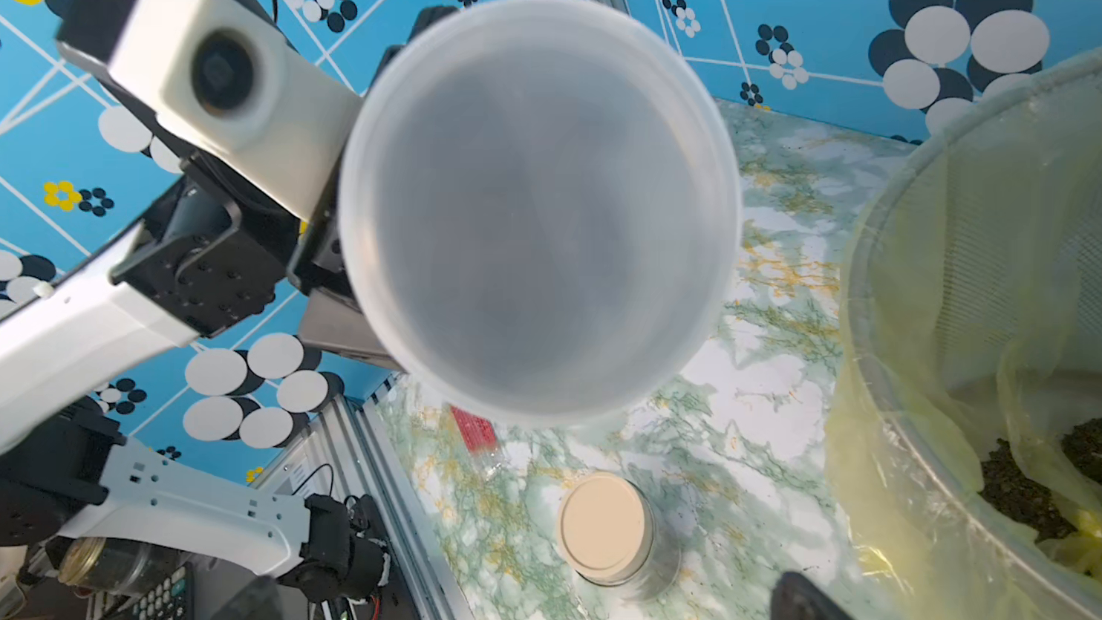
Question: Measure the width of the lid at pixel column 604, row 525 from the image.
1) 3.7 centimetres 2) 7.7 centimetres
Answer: 2

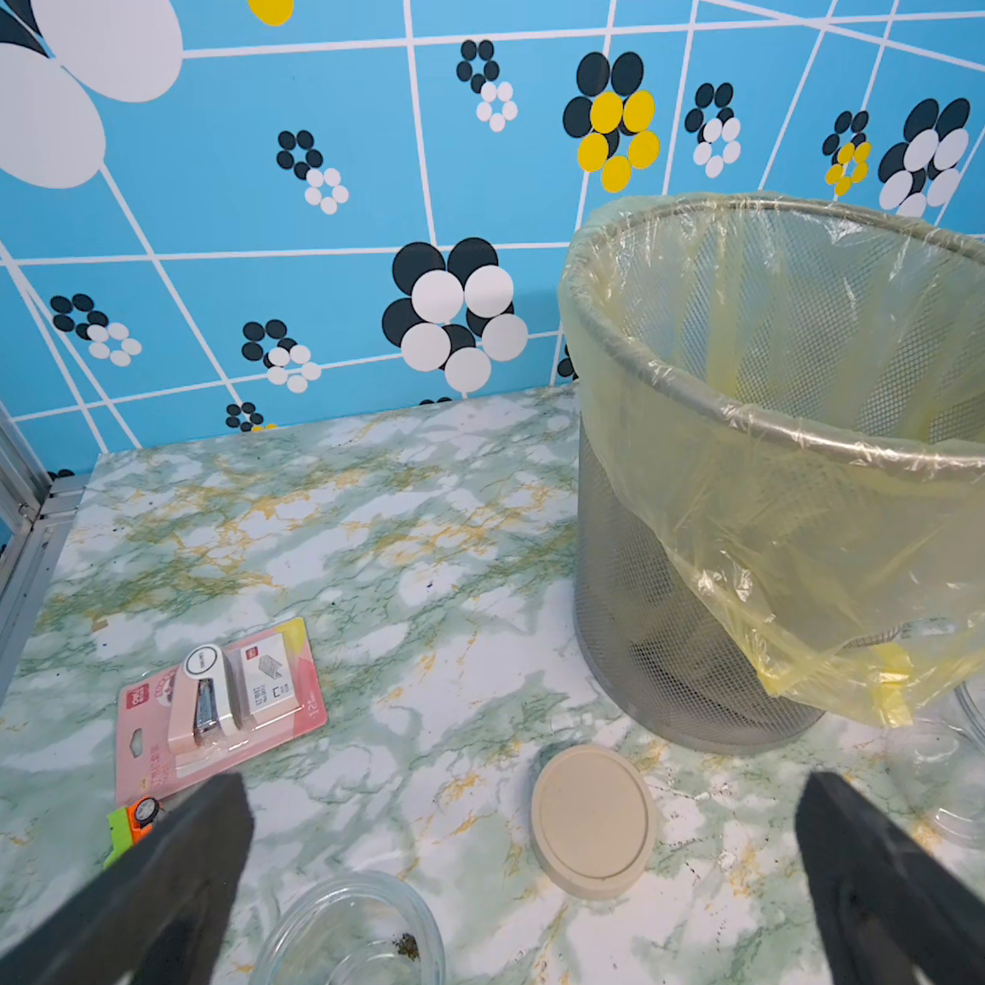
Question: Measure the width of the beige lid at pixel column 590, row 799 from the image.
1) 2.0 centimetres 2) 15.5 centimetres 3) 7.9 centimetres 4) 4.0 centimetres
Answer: 3

